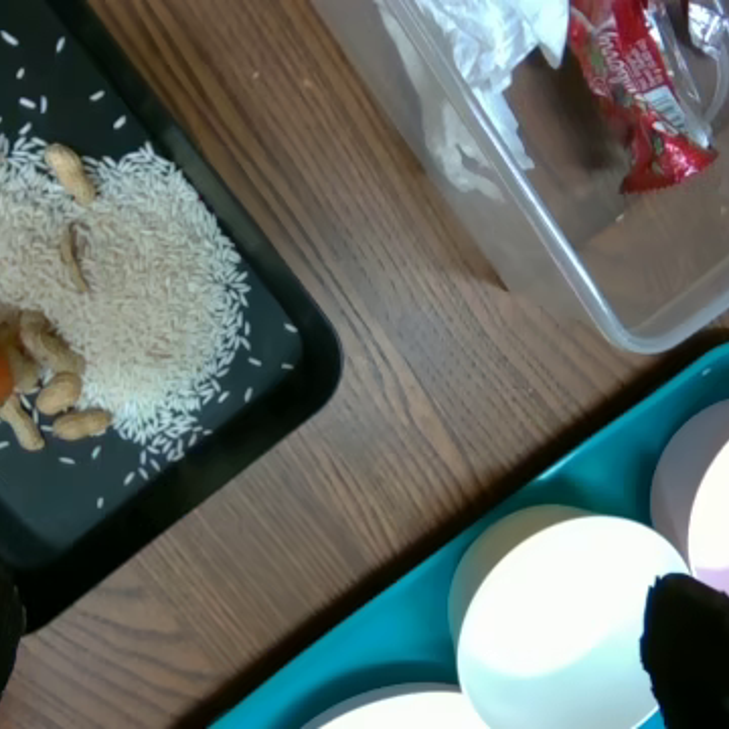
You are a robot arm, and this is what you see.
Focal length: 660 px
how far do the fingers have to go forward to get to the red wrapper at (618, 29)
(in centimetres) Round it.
Projected onto the approach axis, the distance from the fingertips to the red wrapper at (618, 29) comes to 22cm.
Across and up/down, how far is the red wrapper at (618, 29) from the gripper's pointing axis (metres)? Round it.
To center the red wrapper at (618, 29) on the tool axis, the gripper moves 0.11m to the right and 0.08m up.
